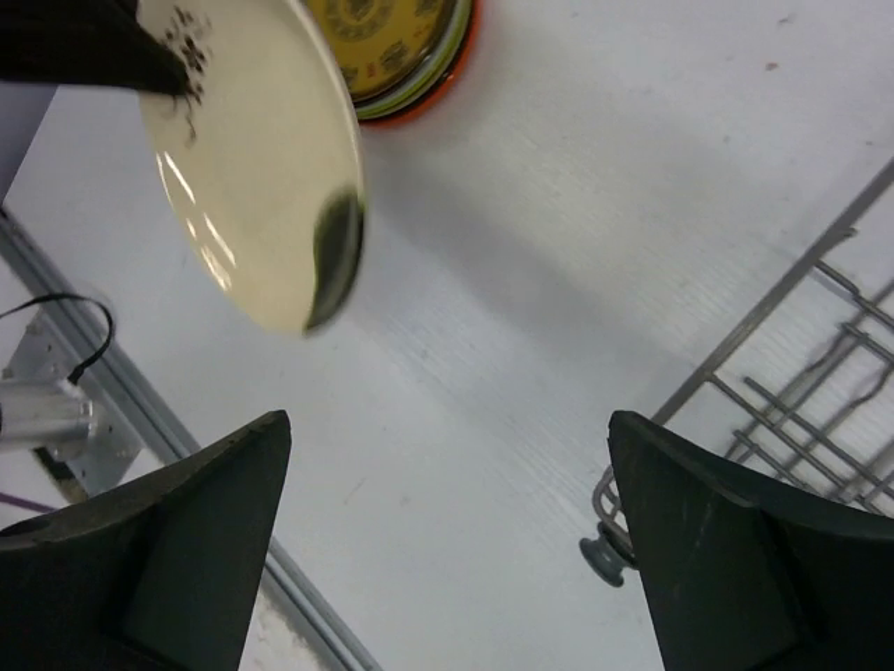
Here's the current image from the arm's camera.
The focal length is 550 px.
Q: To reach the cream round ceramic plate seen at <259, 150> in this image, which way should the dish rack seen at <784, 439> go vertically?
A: Up.
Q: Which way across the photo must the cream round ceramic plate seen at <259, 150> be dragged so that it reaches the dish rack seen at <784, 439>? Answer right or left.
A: Right.
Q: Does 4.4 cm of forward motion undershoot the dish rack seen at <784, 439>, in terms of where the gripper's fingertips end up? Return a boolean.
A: True
